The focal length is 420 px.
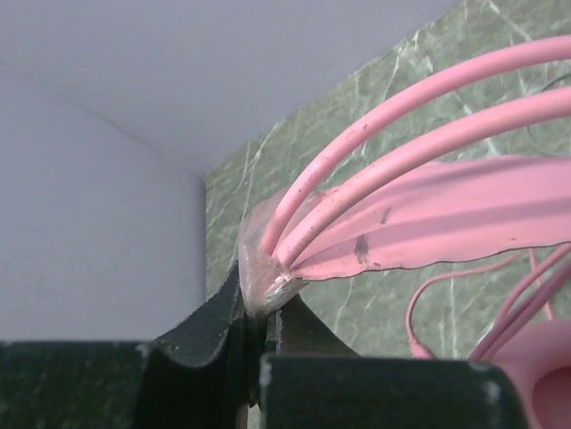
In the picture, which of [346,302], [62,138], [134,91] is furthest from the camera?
[134,91]

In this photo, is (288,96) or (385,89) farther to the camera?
(288,96)

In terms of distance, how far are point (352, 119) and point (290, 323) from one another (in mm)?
564

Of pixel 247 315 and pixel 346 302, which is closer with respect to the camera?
pixel 247 315

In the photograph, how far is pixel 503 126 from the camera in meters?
0.086

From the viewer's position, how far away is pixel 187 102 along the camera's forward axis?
0.682 m

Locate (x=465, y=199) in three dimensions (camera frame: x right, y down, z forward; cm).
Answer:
(4.1, -0.4, 9.6)

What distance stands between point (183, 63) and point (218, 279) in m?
0.339

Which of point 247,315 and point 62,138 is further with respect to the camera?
point 62,138

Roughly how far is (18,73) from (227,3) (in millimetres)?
324

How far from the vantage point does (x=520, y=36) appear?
19.51 inches

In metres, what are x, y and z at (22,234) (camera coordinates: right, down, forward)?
(-0.324, 0.024, 0.505)

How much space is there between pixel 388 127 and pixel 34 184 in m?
0.481

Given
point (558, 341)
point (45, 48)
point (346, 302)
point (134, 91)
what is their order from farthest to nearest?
point (134, 91) > point (45, 48) > point (346, 302) > point (558, 341)

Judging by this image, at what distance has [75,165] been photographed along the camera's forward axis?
610mm

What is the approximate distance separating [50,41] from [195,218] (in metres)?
0.352

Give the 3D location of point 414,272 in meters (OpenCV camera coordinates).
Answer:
(0.146, 0.066, 0.469)

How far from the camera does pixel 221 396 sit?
5.3 centimetres

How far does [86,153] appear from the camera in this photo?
0.636m

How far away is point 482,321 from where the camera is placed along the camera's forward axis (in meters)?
0.405

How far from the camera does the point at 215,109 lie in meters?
0.701

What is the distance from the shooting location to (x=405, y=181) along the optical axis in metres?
0.100

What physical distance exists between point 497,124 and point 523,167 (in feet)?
0.062
